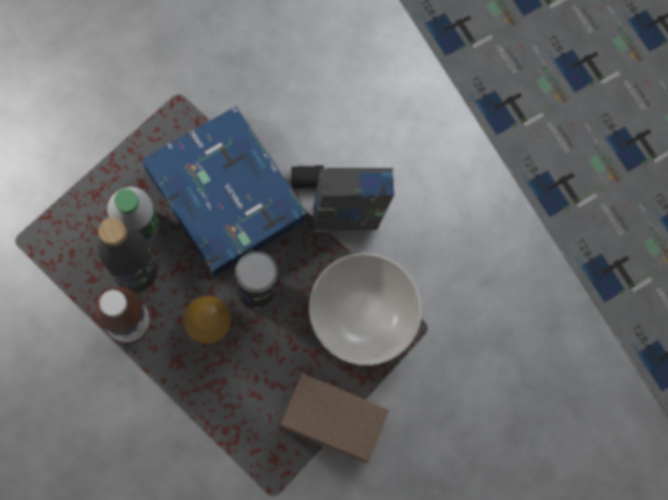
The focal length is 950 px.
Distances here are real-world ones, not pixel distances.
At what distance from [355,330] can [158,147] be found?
0.387m

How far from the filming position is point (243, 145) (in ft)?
4.408

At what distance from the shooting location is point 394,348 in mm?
1313

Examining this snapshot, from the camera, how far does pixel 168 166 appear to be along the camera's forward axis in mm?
1328

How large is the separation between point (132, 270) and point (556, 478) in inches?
25.18

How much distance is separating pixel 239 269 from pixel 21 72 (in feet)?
1.552

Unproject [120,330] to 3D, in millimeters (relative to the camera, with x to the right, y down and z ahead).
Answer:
(-267, 100, 1210)

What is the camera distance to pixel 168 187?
1321 mm

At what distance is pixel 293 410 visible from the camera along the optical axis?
4.095 ft

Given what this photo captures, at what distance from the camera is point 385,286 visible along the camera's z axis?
4.432ft

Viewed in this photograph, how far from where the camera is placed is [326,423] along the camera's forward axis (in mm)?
1248

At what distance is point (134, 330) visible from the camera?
1.242 m

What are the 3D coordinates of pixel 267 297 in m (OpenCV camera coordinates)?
(-0.088, 0.063, 1.276)
